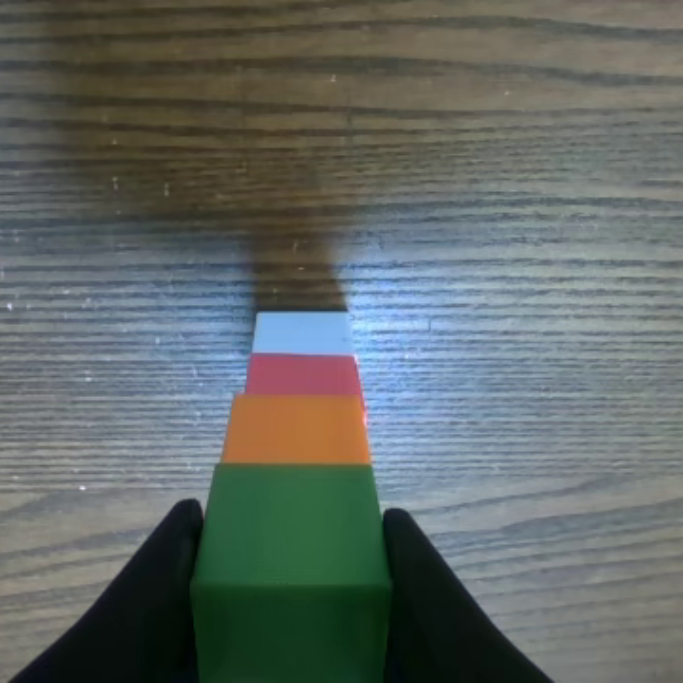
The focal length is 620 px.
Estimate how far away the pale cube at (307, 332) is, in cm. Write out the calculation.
Actual size ≈ 2.4 cm
Edges: (255, 332), (350, 332)
Size in pixels = 350 - 255 = 95 px
Distance from the camera = focal length × actual size / size in pixels = 620 × 2.4 / 95 = 15.7 cm
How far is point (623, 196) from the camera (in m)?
0.160
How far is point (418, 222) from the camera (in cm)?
16.3
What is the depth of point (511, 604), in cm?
22.5
